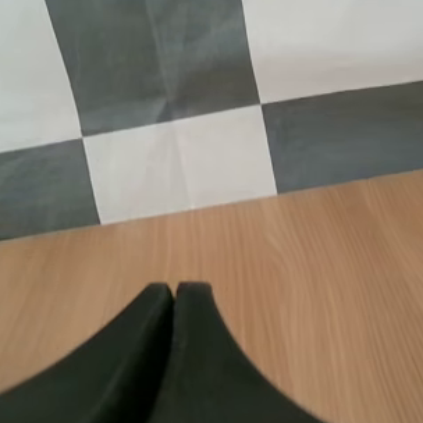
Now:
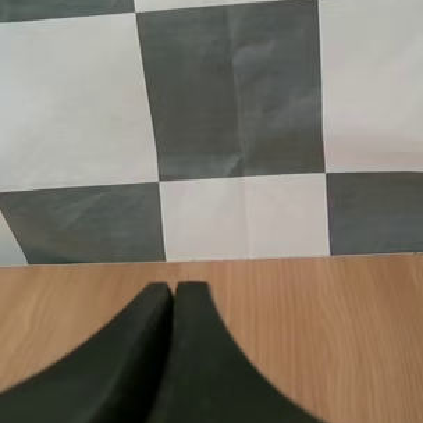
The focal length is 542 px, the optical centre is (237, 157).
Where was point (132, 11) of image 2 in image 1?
out of view
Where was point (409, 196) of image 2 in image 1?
[352, 118]
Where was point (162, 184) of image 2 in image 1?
[86, 140]
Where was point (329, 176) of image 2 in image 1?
[264, 107]
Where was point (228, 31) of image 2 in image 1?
out of view
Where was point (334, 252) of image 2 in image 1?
[281, 190]
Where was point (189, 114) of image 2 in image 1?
[105, 57]
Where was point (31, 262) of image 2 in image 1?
out of view
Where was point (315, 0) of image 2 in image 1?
out of view
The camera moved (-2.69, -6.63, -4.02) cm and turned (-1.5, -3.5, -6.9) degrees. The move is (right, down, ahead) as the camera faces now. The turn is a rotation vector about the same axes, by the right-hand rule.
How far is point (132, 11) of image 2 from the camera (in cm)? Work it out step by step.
Same point in image 1: out of view, so can't triangulate
Depth ≈ 46.2 cm
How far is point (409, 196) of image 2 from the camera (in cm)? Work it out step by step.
Same point in image 1: (352, 118)
Lens distortion: small
With the camera's turn undone = (352, 118) rotated by (1.5, 3.5, 6.9) degrees = (392, 119)
Parallax in y = 119 − 196 = -77 px
Pixels from centre = 119 − 157 = -38 px
Depth = (focal length × move down − pixels from centre × move ahead) / parallax = (542 × (-6.63) − (-38) × (-4.02)) / (-77) = (-3593.46 − 152.76) / (-77) = -3746.22 / (-77) = 48.7 cm
